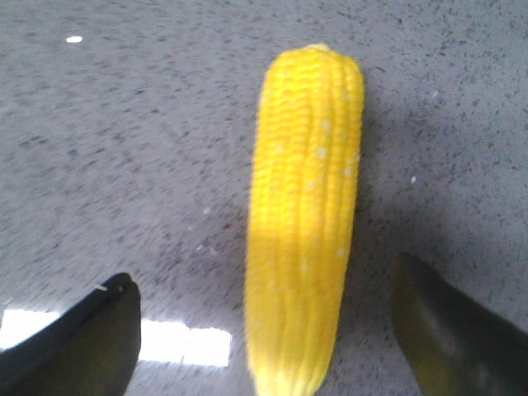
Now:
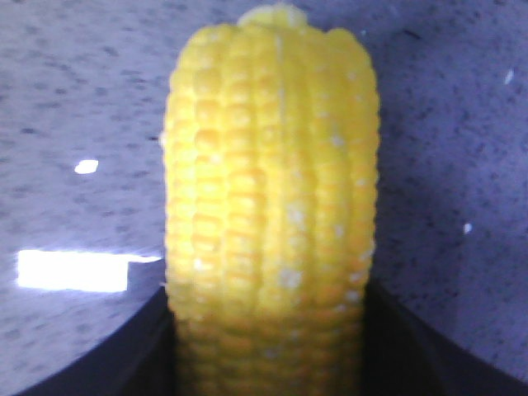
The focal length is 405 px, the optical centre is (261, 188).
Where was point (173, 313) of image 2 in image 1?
moved
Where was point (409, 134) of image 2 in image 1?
[380, 122]
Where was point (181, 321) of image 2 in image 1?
moved
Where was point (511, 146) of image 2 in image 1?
[438, 132]
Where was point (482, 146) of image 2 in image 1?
[422, 131]
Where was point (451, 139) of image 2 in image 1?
[404, 126]
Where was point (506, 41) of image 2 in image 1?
[432, 75]
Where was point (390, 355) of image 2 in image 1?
on the gripper
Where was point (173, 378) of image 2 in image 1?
on the gripper
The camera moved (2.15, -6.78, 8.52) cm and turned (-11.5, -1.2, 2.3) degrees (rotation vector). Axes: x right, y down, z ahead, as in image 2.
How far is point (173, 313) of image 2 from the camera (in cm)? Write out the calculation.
In image 1: it moved, so can't triangulate
Estimated depth ≈ 8.5 cm
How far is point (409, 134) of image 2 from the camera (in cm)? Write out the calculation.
In image 1: (380, 122)
Lens distortion: small
With the camera's turn undone = (380, 122) rotated by (11.5, 1.2, -2.3) degrees = (392, 28)
Disparity in y = 28 - 134 = -106 px
Pixels from centre = 28 - 188 = -160 px
Depth = (focal length · move down - pixels from centre · move ahead) / disparity = (405 · (-6.78) - (-160) · 8.52) / (-106) = (-2745.9 - (-1363.2)) / (-106) = -1382.7 / (-106) = 13.0 cm
